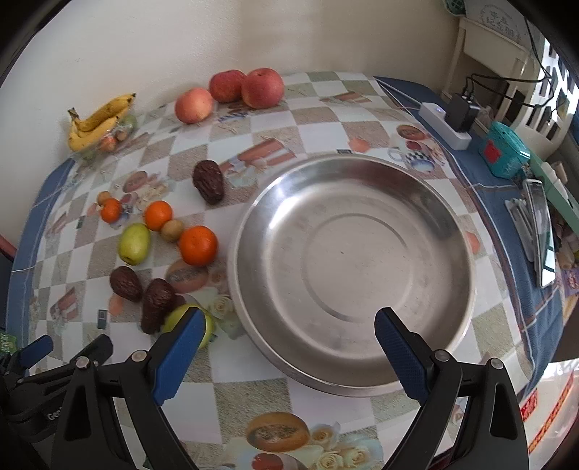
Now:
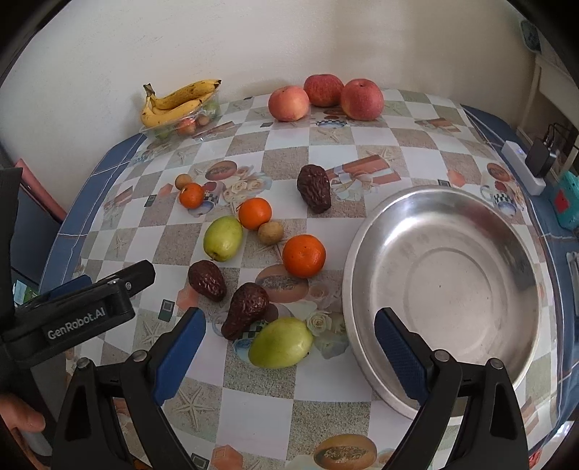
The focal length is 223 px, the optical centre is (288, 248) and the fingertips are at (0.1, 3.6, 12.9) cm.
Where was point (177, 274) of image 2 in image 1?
[106, 285]
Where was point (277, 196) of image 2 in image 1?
[180, 196]
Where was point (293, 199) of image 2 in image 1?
[193, 196]
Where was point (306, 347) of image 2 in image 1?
[209, 330]
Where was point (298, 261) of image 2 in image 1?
[190, 252]
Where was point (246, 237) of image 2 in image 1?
[155, 239]
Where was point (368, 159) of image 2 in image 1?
[263, 144]
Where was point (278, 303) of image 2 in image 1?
[184, 293]
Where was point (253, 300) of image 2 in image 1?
[157, 293]
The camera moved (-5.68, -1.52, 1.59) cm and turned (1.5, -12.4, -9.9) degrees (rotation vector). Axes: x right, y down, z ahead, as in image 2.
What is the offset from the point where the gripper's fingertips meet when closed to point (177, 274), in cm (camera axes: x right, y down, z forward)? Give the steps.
In image 1: (106, 285)
Lens distortion: too large to triangulate
Depth by eye ≈ 24.5 cm
Right of the camera ≈ -13.5 cm
Down from the camera ≈ 3.2 cm
From the fingertips = (right, down, depth) − fingertips = (-13.5, 3.2, 24.5) − (0.1, 3.6, 12.9) = (-13.6, -0.4, 11.6) cm
Between the fingers? no
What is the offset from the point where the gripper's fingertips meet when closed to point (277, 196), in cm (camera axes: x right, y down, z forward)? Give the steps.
In image 1: (180, 196)
Lens distortion: too large to triangulate
Depth by eye ≈ 27.3 cm
Right of the camera = (x − centre x) × depth / focal length = (277 − 288) × 27.3 / 223 = -1.3 cm
Down from the camera = (y − centre y) × depth / focal length = (196 − 248) × 27.3 / 223 = -6.4 cm
From the fingertips = (right, down, depth) − fingertips = (-1.3, -6.4, 27.3) − (0.1, 3.6, 12.9) = (-1.4, -10.0, 14.4) cm
Between the fingers? no
